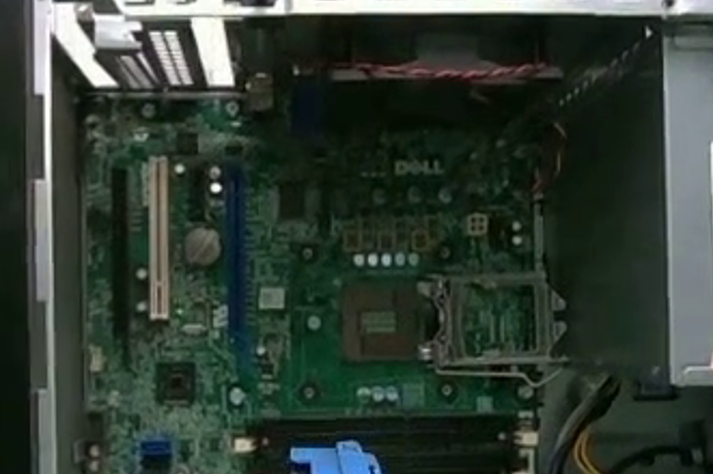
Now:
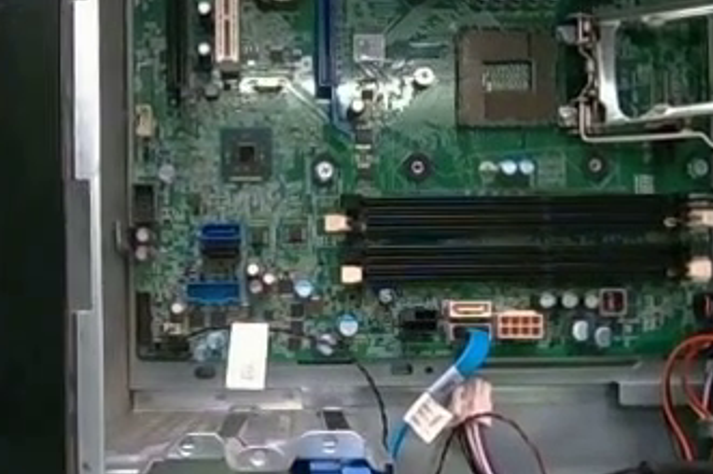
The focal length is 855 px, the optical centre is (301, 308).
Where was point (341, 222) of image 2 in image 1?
[247, 445]
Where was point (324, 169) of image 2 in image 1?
[236, 394]
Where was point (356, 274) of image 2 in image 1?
out of view
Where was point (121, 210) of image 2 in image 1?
[78, 429]
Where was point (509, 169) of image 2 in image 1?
[380, 393]
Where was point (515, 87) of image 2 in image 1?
[385, 330]
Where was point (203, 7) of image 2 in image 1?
[141, 272]
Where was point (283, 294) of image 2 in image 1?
out of view
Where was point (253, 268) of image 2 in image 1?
out of view
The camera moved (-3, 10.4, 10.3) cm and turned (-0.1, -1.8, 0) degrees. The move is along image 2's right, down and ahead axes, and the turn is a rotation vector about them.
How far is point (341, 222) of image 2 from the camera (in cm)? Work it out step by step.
Same point in image 1: (247, 445)
Lens distortion: small
Without the rotation = (247, 445) rotated by (0.1, 1.8, 0) degrees = (274, 443)
Disparity in y = 443 - 222 = 221 px
Pixels from centre = 443 - 308 = 135 px
Depth = (focal length * move down - pixels from centre * move ahead) / disparity = (855 * 10.4 - 135 * 10.3) / 221 = (8892 - 1390.5) / 221 = 7501.5 / 221 = 33.9 cm
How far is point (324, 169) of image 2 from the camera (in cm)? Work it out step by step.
Same point in image 1: (236, 394)
Lens distortion: small
Without the rotation = (236, 394) rotated by (0.1, 1.8, 0) degrees = (263, 392)
Disparity in y = 392 - 169 = 223 px
Pixels from centre = 392 - 308 = 84 px
Depth = (focal length * move down - pixels from centre * move ahead) / disparity = (855 * 10.4 - 84 * 10.3) / 223 = (8892 - 865.2) / 223 = 8026.8 / 223 = 36.0 cm
